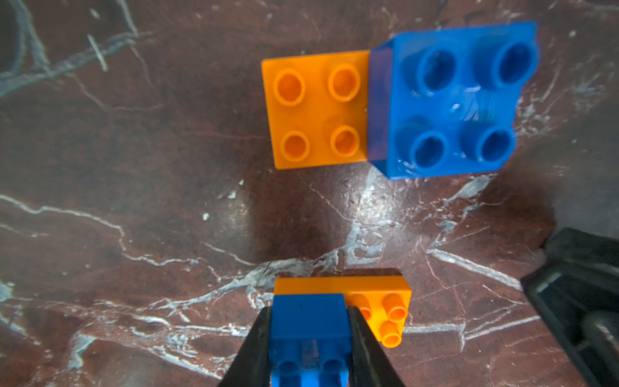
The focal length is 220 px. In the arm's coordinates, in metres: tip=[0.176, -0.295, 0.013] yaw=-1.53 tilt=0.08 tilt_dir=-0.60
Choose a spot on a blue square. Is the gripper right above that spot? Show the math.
Blue square: at (449, 101)
Going straight down, the gripper lands at: (308, 315)
Gap right in the image ≈ 0.032 m
Gap up in the image ≈ 0.082 m
Image right, in the arm's axes = (cos(yaw), sin(yaw)) = (cos(-1.53), sin(-1.53)) = (0.041, -0.999)
Image up, in the arm's axes = (-sin(yaw), cos(yaw)) = (0.999, 0.041)
Move = gap right × image right + gap up × image up = 0.032 × (0.041, -0.999) + 0.082 × (0.999, 0.041) = (0.083, -0.029) m
Target = tip + move = (0.176, -0.295) + (0.083, -0.029) = (0.259, -0.324) m
Length of the move = √(0.083² + (-0.029)²) = 0.088 m
Lined up (within 0.02 m)? 0.088 ≥ 0.02, so no
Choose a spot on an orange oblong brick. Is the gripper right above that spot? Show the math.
Orange oblong brick: at (378, 301)
Going straight down, the gripper lands at: (308, 315)
Gap right in the image ≈ 0.032 m
Gap up in the image ≈ 0.003 m
Image right, in the arm's axes = (cos(yaw), sin(yaw)) = (cos(-1.53), sin(-1.53)) = (0.041, -0.999)
Image up, in the arm's axes = (-sin(yaw), cos(yaw)) = (0.999, 0.041)
Move = gap right × image right + gap up × image up = 0.032 × (0.041, -0.999) + 0.003 × (0.999, 0.041) = (0.004, -0.032) m
Target = tip + move = (0.176, -0.295) + (0.004, -0.032) = (0.180, -0.327) m
Length of the move = √(0.004² + (-0.032)²) = 0.032 m
Lined up (within 0.02 m)? 0.032 ≥ 0.02, so no
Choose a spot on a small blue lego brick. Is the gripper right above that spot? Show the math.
Small blue lego brick: at (309, 330)
Going straight down, the gripper lands at: (308, 315)
Gap right in the image ≈ 0.000 m
Gap up in the image ≈ 0.008 m (measured in the arm's xy plane; from this camera angle, the point appears below the landing spot)
Image right, in the arm's axes = (cos(yaw), sin(yaw)) = (cos(-1.53), sin(-1.53)) = (0.041, -0.999)
Image up, in the arm's axes = (-sin(yaw), cos(yaw)) = (0.999, 0.041)
Move = gap right × image right + gap up × image up = 0.000 × (0.041, -0.999) + 0.008 × (0.999, 0.041) = (0.008, 0.000) m
Target = tip + move = (0.176, -0.295) + (0.008, 0.000) = (0.184, -0.295) m
Length of the move = √(0.008² + 0.000²) = 0.008 m
Lined up (within 0.02 m)? 0.008 < 0.02, so yes
